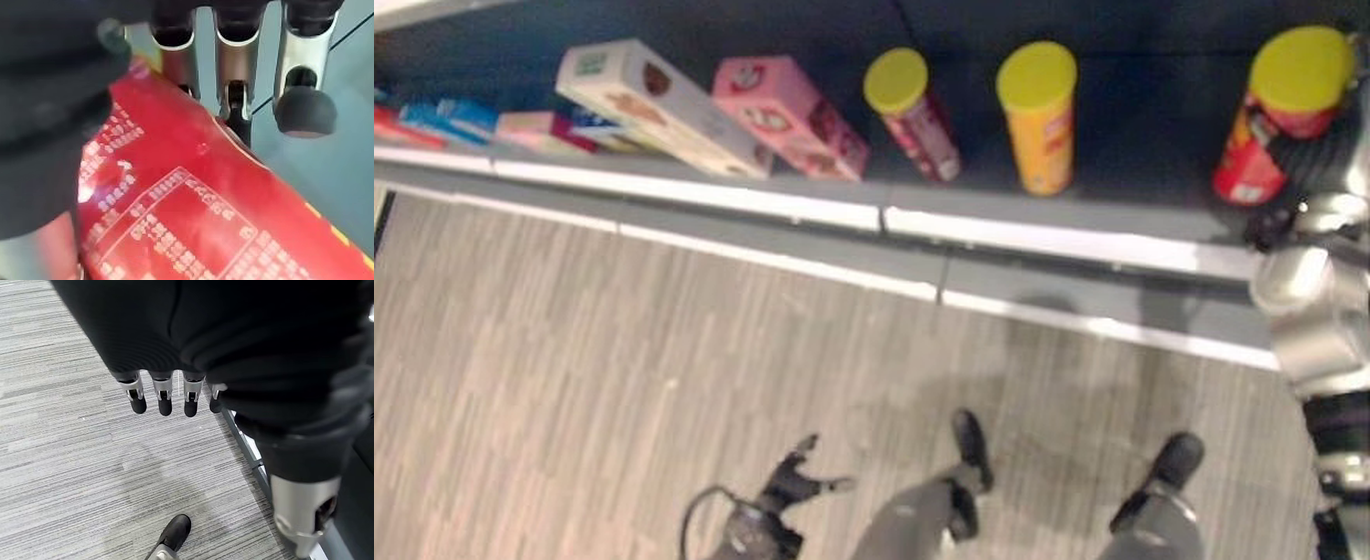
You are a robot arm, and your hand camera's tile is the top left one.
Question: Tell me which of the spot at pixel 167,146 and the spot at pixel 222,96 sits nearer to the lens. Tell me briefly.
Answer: Should be the spot at pixel 167,146.

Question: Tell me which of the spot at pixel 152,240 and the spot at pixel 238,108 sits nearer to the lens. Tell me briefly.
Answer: Should be the spot at pixel 152,240.

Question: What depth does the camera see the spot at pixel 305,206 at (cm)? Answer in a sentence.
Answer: I'd estimate 9.3 centimetres.

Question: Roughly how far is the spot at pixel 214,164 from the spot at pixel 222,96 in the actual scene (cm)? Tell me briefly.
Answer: Around 5.8 centimetres, point to point.

